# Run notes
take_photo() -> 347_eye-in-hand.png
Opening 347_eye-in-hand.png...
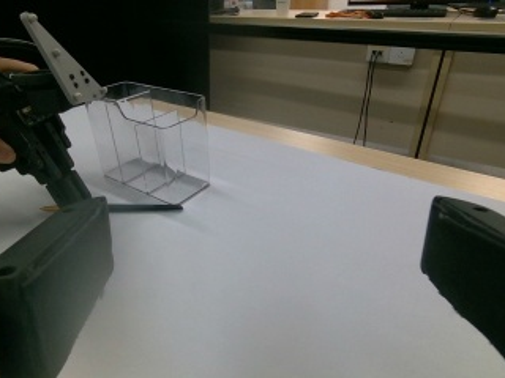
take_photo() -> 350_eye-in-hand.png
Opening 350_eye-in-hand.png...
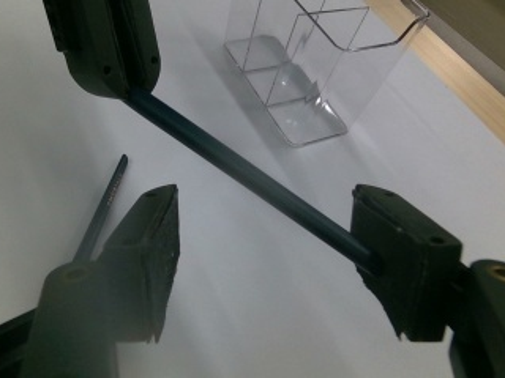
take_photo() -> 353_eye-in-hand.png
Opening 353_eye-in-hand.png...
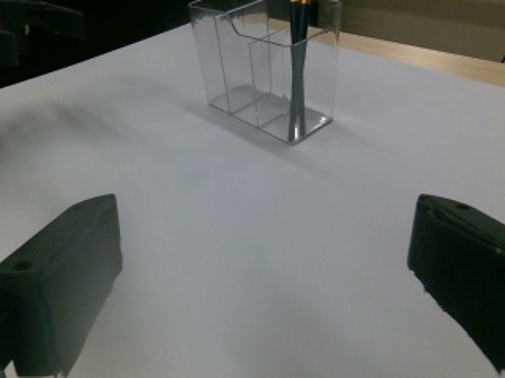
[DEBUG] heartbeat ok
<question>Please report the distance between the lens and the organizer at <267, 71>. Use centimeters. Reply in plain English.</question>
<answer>Approximately 26.7 cm.</answer>
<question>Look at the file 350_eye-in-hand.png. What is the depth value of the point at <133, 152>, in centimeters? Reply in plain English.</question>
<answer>It's about 22.3 cm away.</answer>
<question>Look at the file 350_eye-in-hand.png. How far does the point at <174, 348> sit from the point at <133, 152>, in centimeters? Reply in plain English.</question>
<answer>That's roughly 12.4 cm.</answer>
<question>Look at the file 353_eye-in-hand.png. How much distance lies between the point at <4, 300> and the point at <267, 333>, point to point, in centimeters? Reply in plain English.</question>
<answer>approx 14.0 cm</answer>
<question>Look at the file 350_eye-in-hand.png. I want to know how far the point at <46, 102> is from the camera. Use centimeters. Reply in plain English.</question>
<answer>Approximately 22.8 cm.</answer>
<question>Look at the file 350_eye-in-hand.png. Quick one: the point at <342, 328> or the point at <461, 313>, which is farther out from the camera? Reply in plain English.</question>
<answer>The more distant is the point at <342, 328>.</answer>
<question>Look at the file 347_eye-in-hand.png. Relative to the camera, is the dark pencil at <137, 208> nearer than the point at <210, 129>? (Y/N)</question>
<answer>Y</answer>
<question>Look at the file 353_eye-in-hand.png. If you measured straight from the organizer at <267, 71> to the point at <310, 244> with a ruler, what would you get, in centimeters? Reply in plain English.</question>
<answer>Somewhere around 13.8 cm.</answer>
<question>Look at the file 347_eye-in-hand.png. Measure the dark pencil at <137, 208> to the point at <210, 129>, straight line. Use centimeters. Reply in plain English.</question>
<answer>approx 22.1 cm</answer>
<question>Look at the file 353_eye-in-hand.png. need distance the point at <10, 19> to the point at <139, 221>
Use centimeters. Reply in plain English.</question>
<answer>Around 23.3 cm, point to point.</answer>
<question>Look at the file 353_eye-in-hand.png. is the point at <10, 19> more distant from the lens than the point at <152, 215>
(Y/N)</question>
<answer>Y</answer>
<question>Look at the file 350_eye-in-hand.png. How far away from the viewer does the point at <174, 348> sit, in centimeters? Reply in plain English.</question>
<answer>Around 16.7 cm.</answer>
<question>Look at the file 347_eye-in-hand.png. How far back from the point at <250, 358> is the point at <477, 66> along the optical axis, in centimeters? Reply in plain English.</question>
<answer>By about 104.0 cm.</answer>
